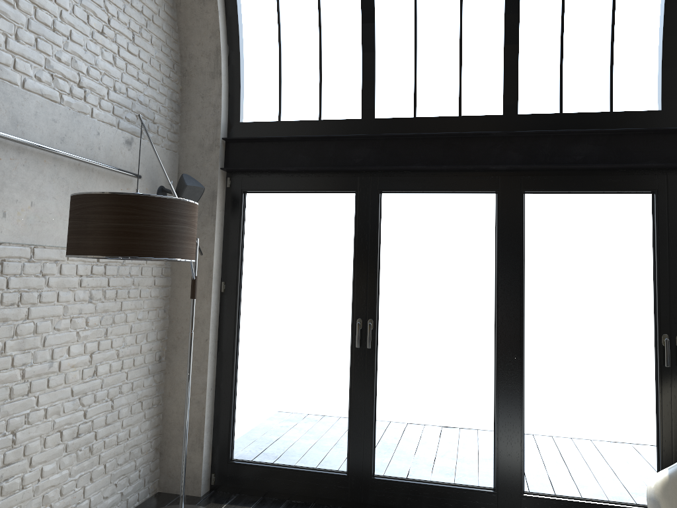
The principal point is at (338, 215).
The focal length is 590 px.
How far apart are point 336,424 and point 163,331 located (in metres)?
2.79

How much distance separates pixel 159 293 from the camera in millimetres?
4261

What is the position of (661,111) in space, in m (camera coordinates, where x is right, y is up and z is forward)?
(2.15, 0.69, 3.89)

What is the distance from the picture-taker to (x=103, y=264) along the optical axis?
3.63m

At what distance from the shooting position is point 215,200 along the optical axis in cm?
442

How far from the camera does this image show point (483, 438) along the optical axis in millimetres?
6019

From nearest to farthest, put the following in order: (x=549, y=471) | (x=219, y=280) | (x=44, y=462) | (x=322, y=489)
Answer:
(x=44, y=462), (x=322, y=489), (x=219, y=280), (x=549, y=471)

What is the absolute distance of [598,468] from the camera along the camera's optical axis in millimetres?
5156

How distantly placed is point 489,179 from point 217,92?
84.4 inches

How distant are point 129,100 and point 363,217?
1.80 m

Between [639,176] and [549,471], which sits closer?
[639,176]

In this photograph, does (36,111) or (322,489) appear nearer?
(36,111)

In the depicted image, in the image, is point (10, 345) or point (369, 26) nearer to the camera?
point (10, 345)

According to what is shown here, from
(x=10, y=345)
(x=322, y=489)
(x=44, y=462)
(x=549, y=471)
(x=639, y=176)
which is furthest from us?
(x=549, y=471)

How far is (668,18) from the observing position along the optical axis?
3.86 meters

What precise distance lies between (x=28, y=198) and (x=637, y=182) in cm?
369

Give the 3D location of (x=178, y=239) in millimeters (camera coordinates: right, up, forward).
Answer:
(-696, -103, 2541)

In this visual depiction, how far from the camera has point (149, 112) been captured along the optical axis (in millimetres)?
4117

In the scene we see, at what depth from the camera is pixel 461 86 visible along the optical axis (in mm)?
4218

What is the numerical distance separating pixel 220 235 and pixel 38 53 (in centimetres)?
186

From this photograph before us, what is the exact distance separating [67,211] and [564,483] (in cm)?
426

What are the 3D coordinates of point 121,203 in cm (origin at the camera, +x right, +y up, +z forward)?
(-90, 5, 242)

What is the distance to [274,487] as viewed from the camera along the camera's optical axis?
4225mm
